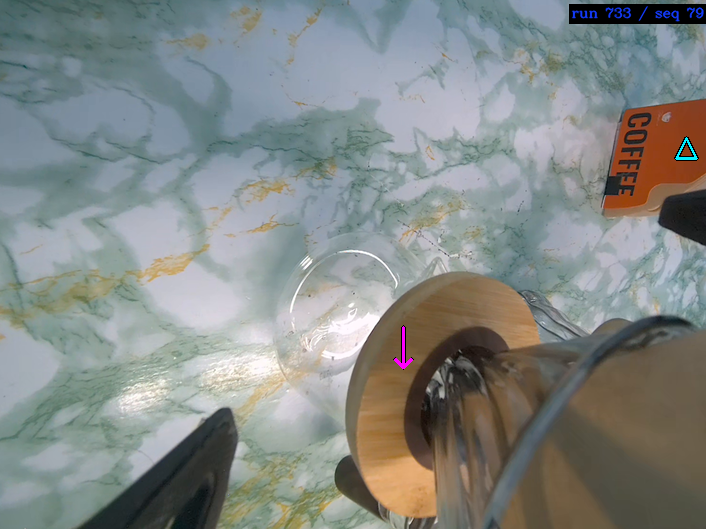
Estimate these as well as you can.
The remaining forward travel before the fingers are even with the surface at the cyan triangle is 263 mm.
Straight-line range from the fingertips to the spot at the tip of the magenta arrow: 29 mm.
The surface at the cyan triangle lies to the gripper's right.
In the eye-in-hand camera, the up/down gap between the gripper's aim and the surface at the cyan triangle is 19 mm up.
